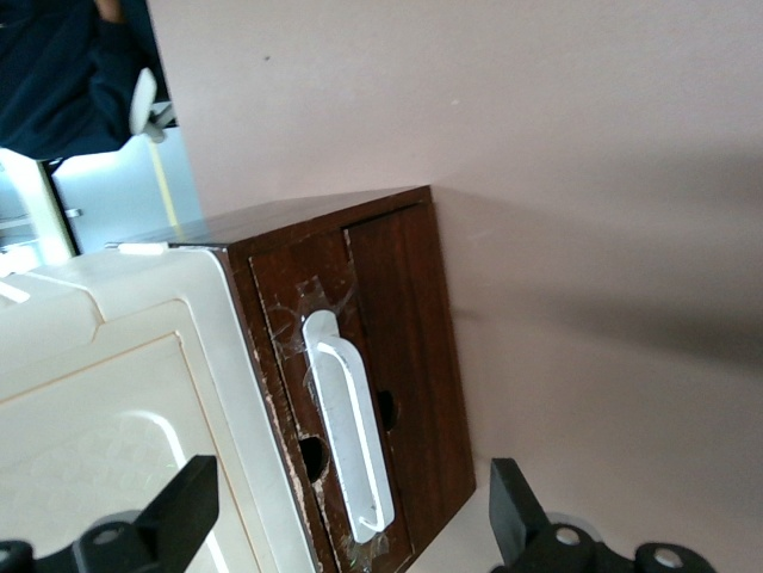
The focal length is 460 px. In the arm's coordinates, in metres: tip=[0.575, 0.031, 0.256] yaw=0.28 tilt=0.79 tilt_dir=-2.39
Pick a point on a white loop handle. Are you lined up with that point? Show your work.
White loop handle: pixel (347, 436)
Going straight down, the gripper lands at: (603, 236)
Offset right in the picture: about -0.111 m
Offset up in the picture: about -0.146 m
Picture right, in the arm's axes = (cos(yaw), sin(yaw)) = (cos(0.28), sin(0.28)) = (0.961, 0.276)
Picture up, in the arm's axes = (-sin(yaw), cos(yaw)) = (-0.276, 0.961)
Move = offset right * picture right + offset up * picture up = -0.111 * (0.961, 0.276) + (-0.146) * (-0.276, 0.961) = (-0.066, -0.171) m
Goal = tip + move = (0.575, 0.031) + (-0.066, -0.171) = (0.509, -0.140) m
Distance to move = sqrt((-0.066)^2 + (-0.171)^2) = 0.183 m
Lined up (within 0.02 m)? 0.183 >= 0.02, so no
